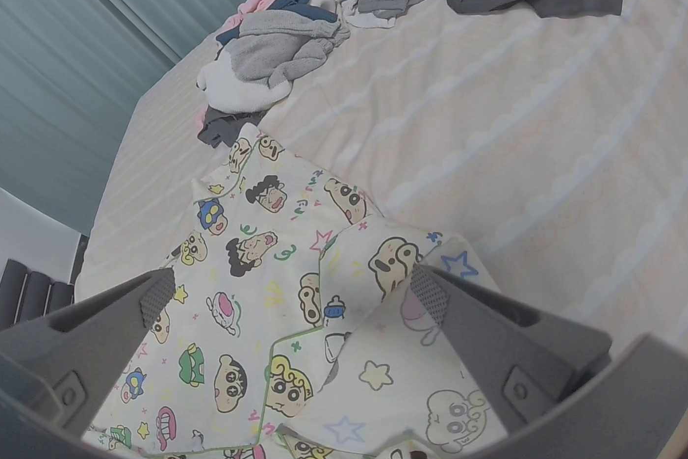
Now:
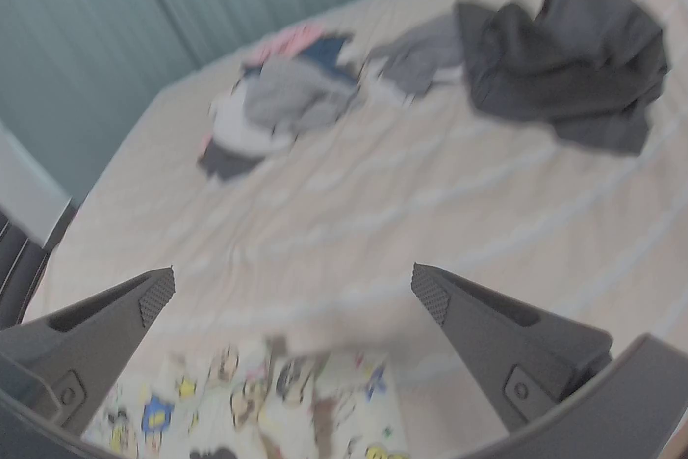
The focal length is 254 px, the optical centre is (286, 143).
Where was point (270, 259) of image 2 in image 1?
[306, 192]
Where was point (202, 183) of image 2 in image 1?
[209, 155]
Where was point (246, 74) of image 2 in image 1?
[225, 43]
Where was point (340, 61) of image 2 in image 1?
[314, 2]
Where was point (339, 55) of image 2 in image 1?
out of view
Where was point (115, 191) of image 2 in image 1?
[123, 199]
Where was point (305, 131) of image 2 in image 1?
[300, 75]
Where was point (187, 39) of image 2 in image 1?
[153, 41]
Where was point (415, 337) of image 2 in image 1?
[481, 209]
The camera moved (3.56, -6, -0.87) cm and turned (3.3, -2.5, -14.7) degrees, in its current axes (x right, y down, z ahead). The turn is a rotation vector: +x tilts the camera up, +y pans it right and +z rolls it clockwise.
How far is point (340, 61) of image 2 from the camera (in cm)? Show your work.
Match in image 1: (314, 2)
Lens distortion: too large to triangulate
Estimated depth ≈ 47.6 cm
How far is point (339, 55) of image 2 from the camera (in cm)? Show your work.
Match in image 1: out of view, so can't triangulate
Estimated depth ≈ 47.8 cm
